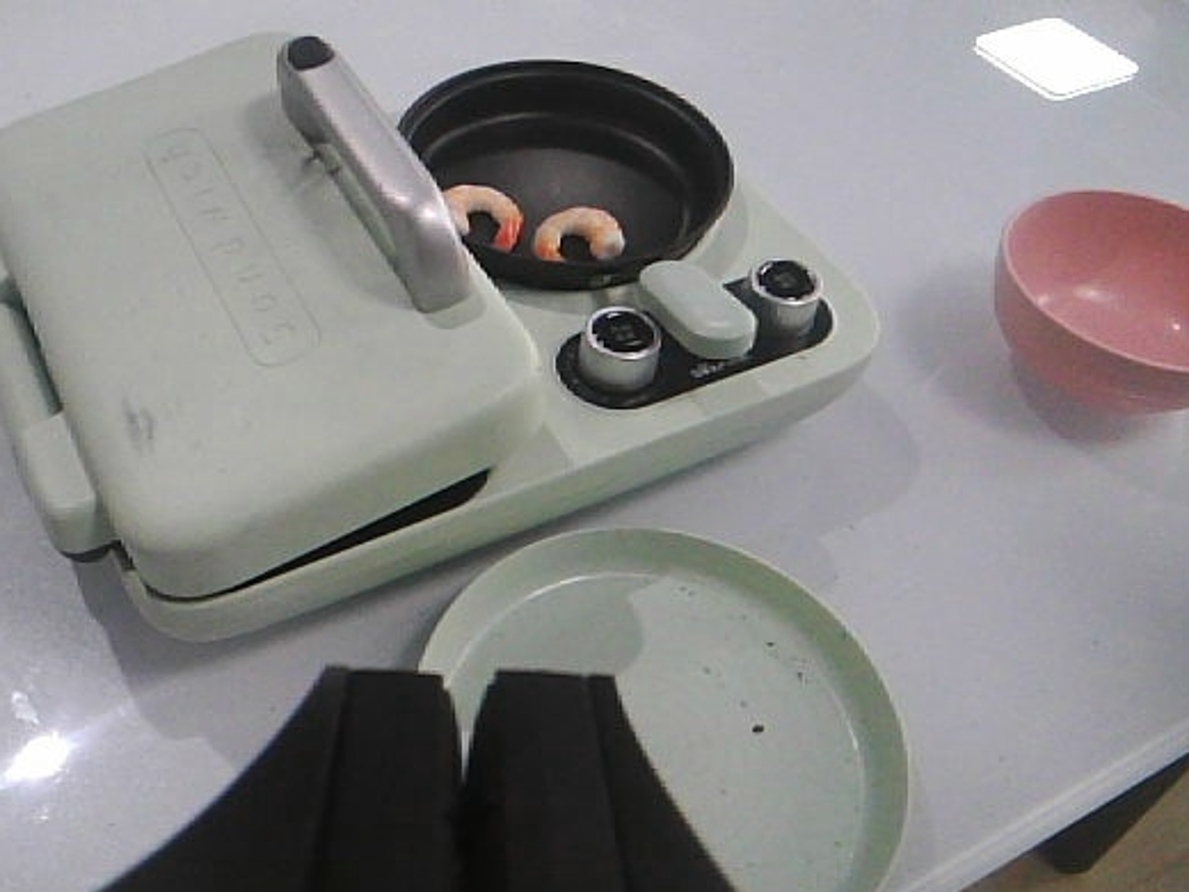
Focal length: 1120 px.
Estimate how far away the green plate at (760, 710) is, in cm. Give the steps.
Physical size: about 18.2 cm
Edge pixels: (497, 563), (897, 841)
Size in the image = sqrt((897 - 497)^2 + (841 - 563)^2) = 487 px
Depth = focal length * physical size / size in the image = 1120 * 18.2 / 487 = 41.9 cm
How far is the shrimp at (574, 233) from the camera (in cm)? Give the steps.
Physical size: about 4.2 cm
Edge pixels: (536, 233), (623, 233)
Size in the image = 623 - 536 = 87 px
Depth = focal length * physical size / size in the image = 1120 * 4.2 / 87 = 54.1 cm
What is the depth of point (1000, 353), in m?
0.588
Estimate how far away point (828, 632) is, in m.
0.459
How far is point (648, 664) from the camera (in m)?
0.457
